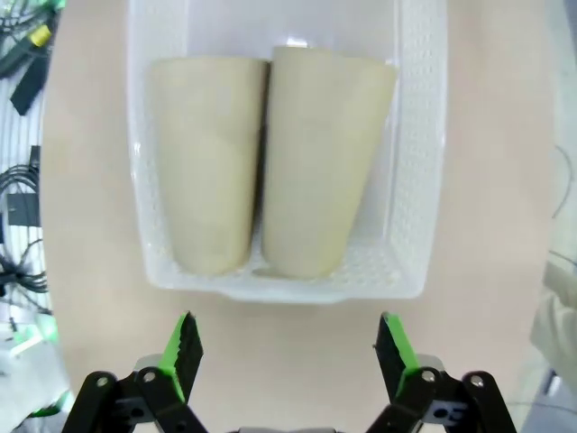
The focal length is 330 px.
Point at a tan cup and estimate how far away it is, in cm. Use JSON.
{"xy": [329, 101], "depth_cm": 17.7}
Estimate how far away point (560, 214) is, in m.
1.135
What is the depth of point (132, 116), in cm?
19.8
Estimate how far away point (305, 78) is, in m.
0.173
